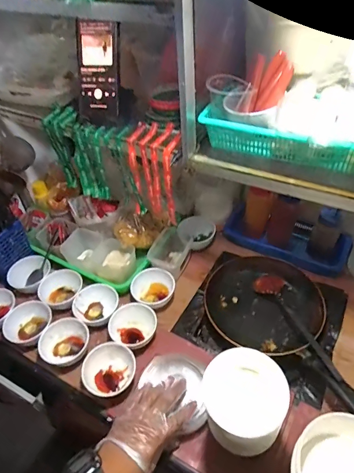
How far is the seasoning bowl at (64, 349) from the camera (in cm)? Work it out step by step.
Opposite edges: (37, 342), (88, 342)
Real size across the view ≈ 10.0 cm
Size in pixels = 88 − 37 = 51 px
Focal length ≈ 340 px
Depth = focal length × real size / size in pixels = 340 × 10.0 / 51 = 66.7 cm
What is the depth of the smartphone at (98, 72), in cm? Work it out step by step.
Opposite edges: (98, 21), (99, 126)
Real size across the view ≈ 17.8 cm
Size in pixels = √((99 − 98)² + (126 − 21)²) = 105 px
Depth = focal length × real size / size in pixels = 340 × 17.8 / 105 = 57.6 cm
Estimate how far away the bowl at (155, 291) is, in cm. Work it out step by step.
Opposite edges: (129, 288), (175, 288)
Real size across the view ≈ 10.0 cm
Size in pixels = 175 − 129 = 46 px
Depth = focal length × real size / size in pixels = 340 × 10.0 / 46 = 73.9 cm
